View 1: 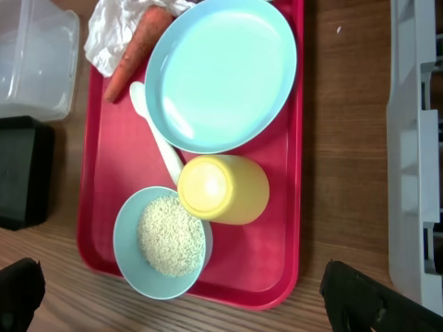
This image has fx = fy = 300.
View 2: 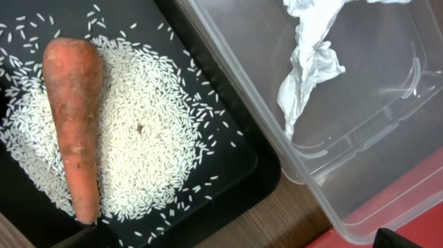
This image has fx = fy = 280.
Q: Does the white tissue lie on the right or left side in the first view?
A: left
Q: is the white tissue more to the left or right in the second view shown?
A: right
